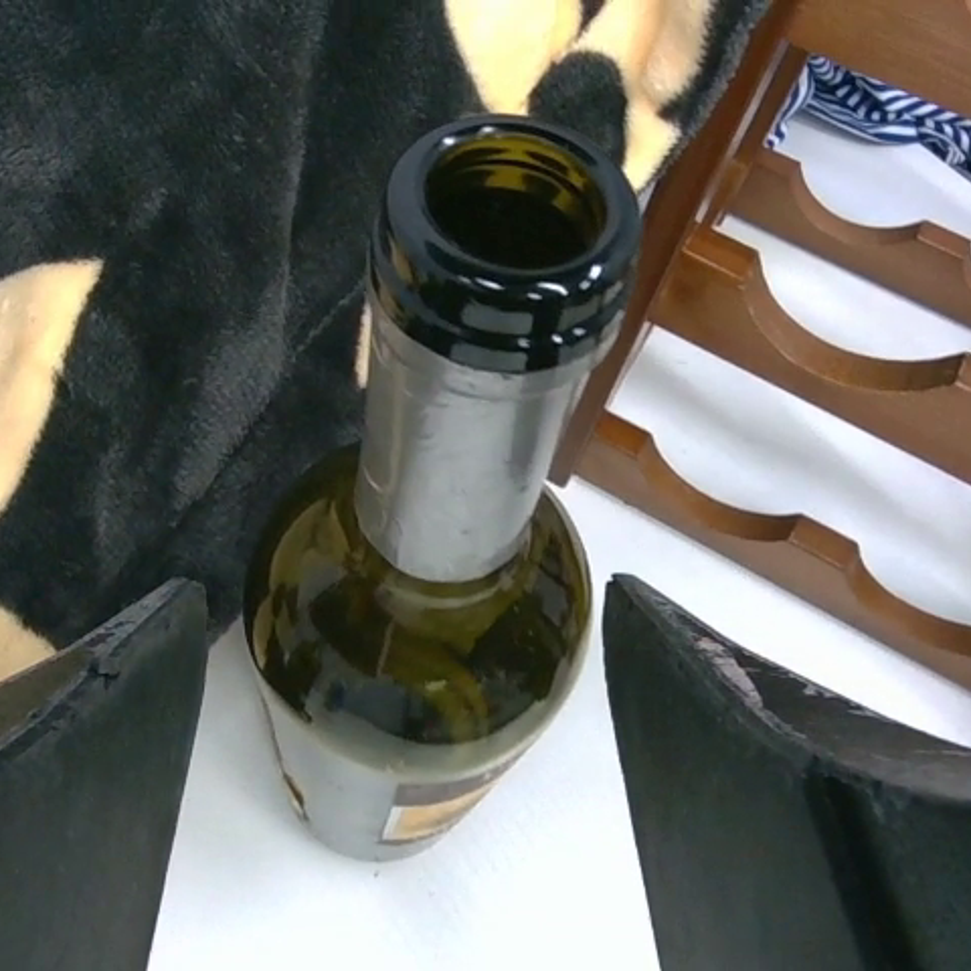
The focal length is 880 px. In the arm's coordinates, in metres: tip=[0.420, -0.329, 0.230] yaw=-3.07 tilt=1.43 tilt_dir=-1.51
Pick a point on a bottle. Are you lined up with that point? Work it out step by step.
Bottle: at (415, 577)
Going straight down, the gripper lands at: (403, 597)
Gap right in the picture ≈ 0.002 m
Gap up in the picture ≈ 0.000 m
Picture right, in the arm's axes = (cos(yaw), sin(yaw)) = (cos(-3.07), sin(-3.07)) = (-0.997, -0.072)
Picture up, in the arm's axes = (-sin(yaw), cos(yaw)) = (0.072, -0.997)
Move = gap right × picture right + gap up × picture up = 0.002 × (-0.997, -0.072) + 0.000 × (0.072, -0.997) = (-0.002, 0.000) m
New position = tip + move = (0.420, -0.329) + (-0.002, 0.000) = (0.418, -0.329) m
Length of the move = √((-0.002)² + 0.000²) = 0.002 m
Lined up (within 0.02 m)? 0.002 < 0.02, so yes
